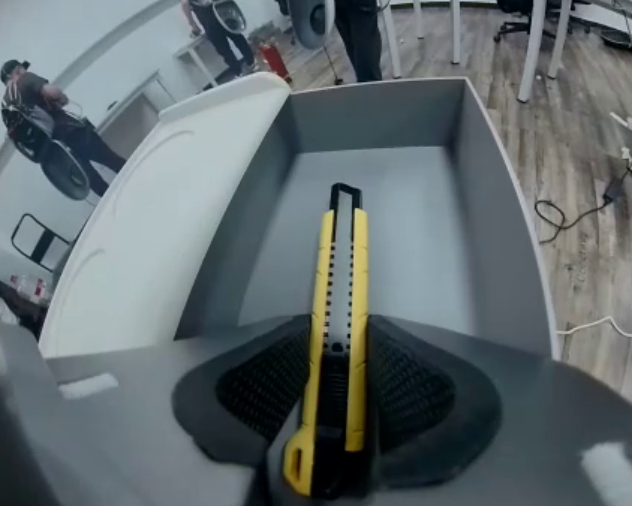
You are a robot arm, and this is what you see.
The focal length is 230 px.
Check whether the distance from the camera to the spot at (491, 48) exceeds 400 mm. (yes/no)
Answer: Yes.
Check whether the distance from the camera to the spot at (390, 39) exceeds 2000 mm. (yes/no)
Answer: No.
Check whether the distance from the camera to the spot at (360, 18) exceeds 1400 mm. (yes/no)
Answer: No.
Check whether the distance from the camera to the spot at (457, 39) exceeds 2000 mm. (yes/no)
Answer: No.
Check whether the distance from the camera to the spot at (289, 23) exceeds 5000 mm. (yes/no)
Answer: No.
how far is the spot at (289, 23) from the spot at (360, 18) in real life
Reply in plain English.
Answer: Looks like 3144 mm.
